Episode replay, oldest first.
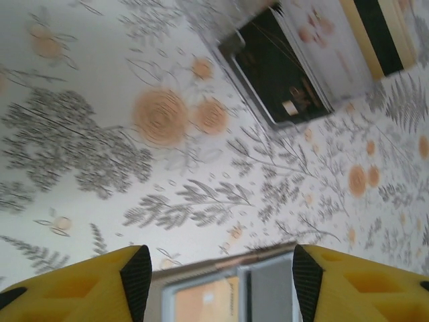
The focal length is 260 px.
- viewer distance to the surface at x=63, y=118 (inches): 6
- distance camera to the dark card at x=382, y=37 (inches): 7
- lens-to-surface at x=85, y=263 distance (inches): 3
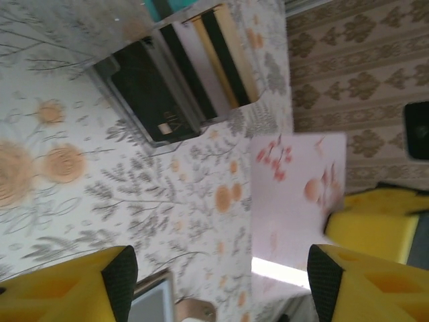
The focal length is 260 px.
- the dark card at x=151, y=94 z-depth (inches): 9
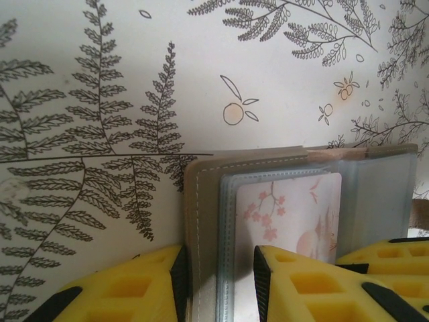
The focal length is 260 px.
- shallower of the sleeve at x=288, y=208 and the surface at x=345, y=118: sleeve at x=288, y=208
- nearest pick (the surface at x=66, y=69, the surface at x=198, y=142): surface at x=66, y=69
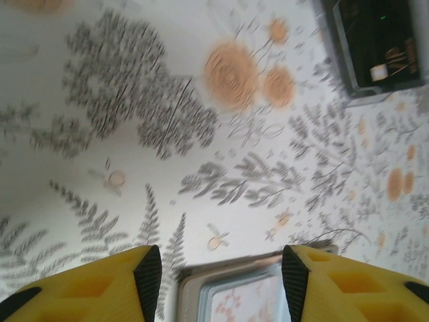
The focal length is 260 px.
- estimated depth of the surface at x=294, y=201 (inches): 8
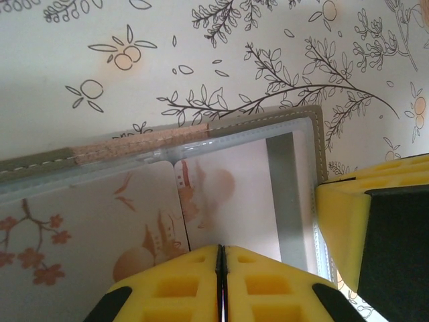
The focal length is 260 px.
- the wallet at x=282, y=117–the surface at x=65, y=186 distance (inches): 3
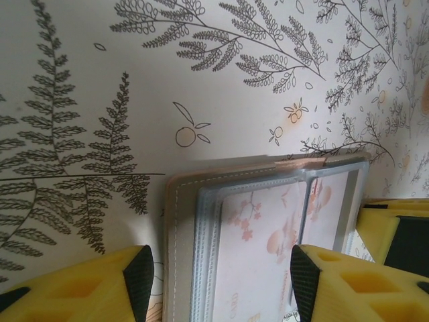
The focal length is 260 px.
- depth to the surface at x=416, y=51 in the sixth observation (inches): 8
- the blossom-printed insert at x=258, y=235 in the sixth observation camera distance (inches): 5
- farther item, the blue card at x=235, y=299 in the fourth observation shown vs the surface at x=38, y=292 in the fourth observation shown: blue card at x=235, y=299 in the fourth observation shown
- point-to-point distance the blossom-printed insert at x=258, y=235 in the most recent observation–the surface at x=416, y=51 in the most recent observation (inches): 8
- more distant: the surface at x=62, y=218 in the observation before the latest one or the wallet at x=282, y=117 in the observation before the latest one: wallet at x=282, y=117 in the observation before the latest one
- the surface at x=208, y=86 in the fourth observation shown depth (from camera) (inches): 6
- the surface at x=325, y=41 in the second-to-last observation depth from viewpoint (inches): 5
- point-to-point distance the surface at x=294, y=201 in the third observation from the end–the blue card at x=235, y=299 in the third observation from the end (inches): 3
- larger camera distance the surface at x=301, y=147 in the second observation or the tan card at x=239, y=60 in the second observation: tan card at x=239, y=60 in the second observation
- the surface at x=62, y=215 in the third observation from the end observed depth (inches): 5
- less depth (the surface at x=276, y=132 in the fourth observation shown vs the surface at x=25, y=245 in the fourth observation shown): surface at x=25, y=245 in the fourth observation shown
